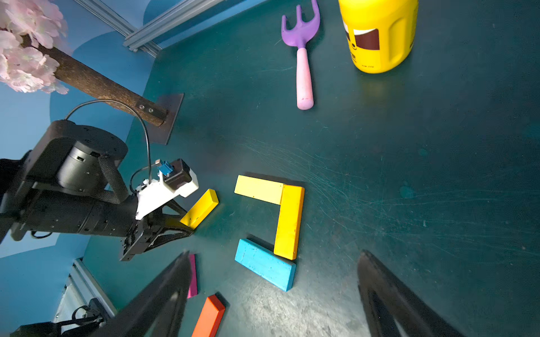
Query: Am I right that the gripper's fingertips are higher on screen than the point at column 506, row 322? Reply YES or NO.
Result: YES
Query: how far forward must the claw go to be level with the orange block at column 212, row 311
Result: 95 mm
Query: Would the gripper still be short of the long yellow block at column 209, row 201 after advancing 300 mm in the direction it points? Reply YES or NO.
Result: NO
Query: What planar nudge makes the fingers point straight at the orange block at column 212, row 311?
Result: Left by 86 mm, then down by 223 mm
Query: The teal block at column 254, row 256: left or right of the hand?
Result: Left
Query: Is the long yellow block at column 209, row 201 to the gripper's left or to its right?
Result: Left
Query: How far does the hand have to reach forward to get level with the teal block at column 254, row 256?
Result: 122 mm
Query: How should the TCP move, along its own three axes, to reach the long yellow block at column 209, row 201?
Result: Left by 113 mm, then down by 128 mm, then forward by 217 mm
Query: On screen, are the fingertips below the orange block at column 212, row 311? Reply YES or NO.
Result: NO
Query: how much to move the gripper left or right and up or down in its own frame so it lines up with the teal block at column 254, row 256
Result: Left by 23 mm, then down by 145 mm
